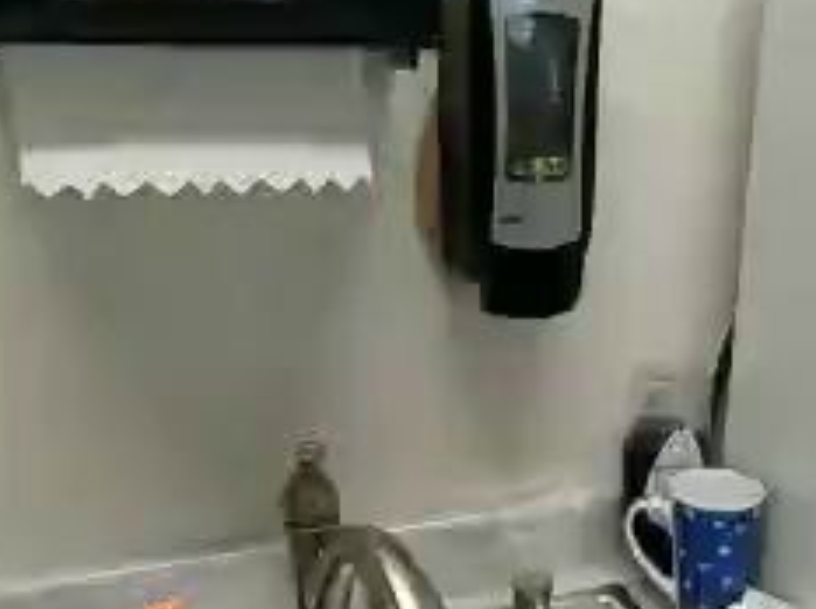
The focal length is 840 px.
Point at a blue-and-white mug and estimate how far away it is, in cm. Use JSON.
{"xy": [709, 509], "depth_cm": 75.6}
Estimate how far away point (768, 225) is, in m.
0.74
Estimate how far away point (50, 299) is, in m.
0.68
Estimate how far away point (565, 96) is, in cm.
64.7
